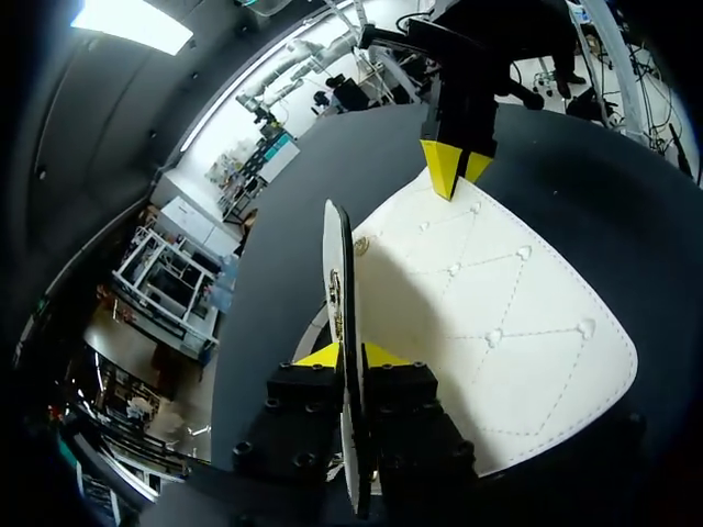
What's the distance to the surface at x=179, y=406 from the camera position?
Depth: 266.2 cm.

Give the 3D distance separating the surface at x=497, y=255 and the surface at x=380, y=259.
About 9.1 cm.

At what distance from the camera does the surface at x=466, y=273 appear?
12.0 cm, roughly.

